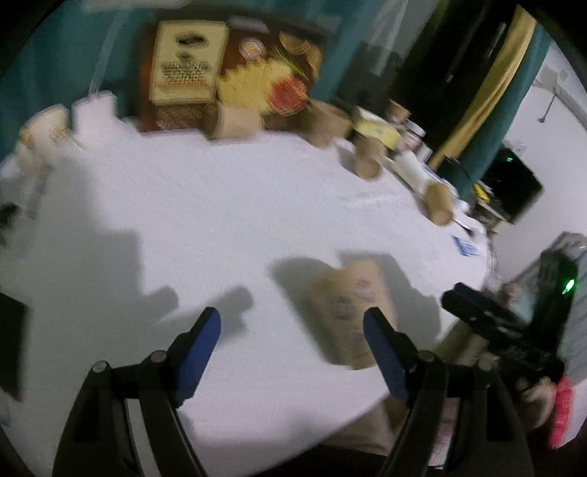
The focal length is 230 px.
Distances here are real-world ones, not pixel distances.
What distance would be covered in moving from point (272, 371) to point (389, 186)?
42.4cm

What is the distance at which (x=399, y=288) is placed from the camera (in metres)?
0.273

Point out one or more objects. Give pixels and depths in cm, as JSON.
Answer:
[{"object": "white textured tablecloth", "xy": [239, 220], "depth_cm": 25.7}]

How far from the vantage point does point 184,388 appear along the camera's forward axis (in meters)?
0.065

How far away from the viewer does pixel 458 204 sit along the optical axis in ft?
1.625

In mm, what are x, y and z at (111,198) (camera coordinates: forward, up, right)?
(211, 65, -225)

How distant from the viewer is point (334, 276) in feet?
0.585

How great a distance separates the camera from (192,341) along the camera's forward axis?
0.083 metres

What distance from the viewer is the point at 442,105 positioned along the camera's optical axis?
762 mm

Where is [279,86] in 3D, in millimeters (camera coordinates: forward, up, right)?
(345, 309, -22)

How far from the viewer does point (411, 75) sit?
809 millimetres

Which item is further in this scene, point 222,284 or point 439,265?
point 439,265

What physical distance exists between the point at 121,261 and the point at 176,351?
0.160 m

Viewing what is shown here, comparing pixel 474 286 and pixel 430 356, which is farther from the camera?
pixel 474 286

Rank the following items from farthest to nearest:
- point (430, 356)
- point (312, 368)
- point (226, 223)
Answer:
1. point (226, 223)
2. point (312, 368)
3. point (430, 356)

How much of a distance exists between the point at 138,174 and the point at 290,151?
0.889 ft

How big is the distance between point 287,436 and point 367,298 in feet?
0.438

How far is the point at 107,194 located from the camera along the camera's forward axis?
8.35 inches
